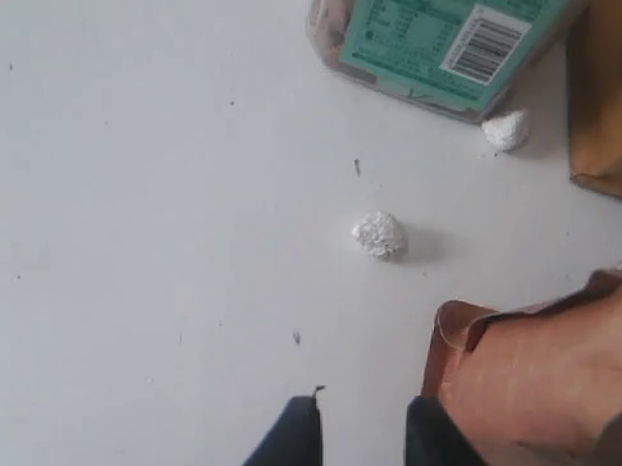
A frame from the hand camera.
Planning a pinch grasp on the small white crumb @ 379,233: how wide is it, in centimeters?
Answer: about 2.1 cm
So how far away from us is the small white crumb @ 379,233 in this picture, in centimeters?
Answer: about 24.1 cm
